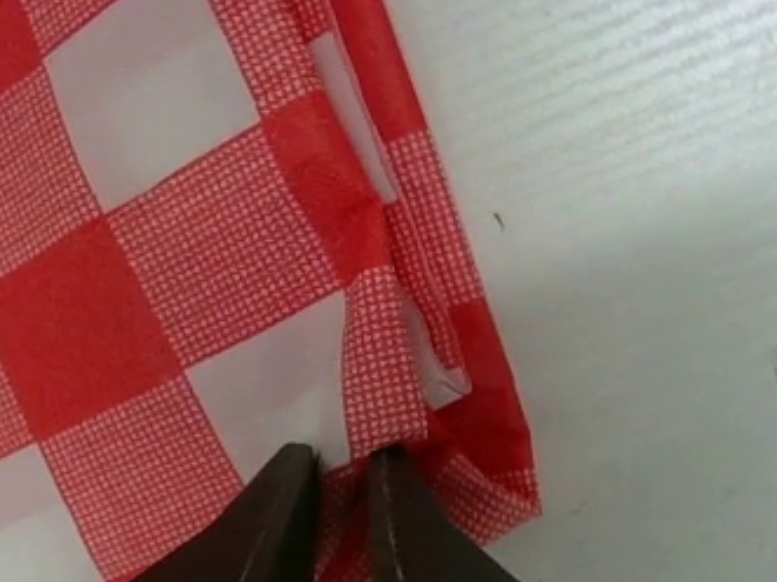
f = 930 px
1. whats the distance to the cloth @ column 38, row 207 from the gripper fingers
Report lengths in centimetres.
6.7 centimetres
